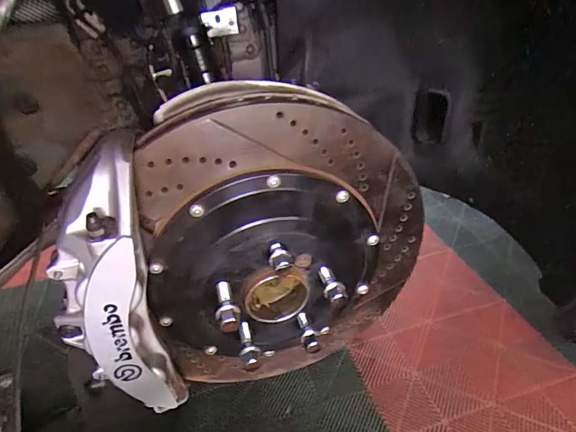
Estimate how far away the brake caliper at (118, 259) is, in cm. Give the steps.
Edges: (100, 138), (159, 413)
Actual size ≈ 26.4 cm
Size in the image = √((159 - 100)² + (413 - 138)²) = 281 px
Focal length ≈ 380 px
Distance = focal length · actual size / size in the image = 380 · 26.4 / 281 = 35.7 cm
